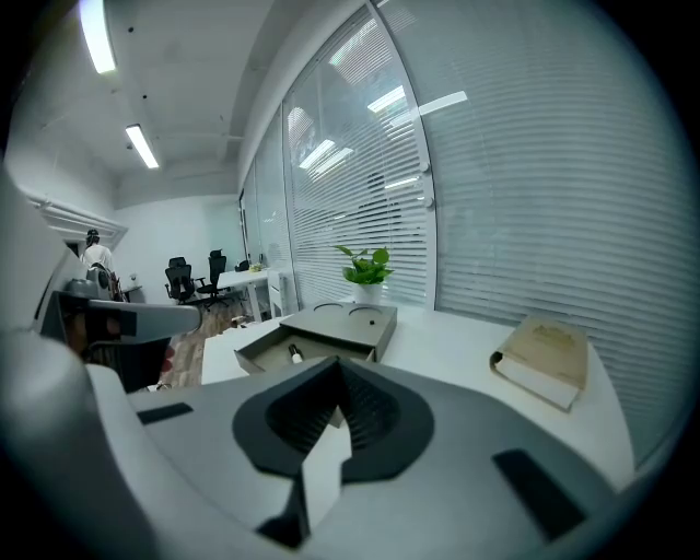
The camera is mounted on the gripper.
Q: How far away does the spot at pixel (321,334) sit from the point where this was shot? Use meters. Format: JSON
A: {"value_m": 0.32}
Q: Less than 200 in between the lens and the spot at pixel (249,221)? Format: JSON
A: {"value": true}
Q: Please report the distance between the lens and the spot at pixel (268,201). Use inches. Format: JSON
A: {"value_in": 62}
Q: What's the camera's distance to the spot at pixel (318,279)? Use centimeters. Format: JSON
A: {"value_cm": 106}
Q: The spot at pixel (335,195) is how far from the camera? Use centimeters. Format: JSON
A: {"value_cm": 77}
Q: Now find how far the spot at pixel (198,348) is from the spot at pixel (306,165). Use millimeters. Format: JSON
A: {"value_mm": 2253}
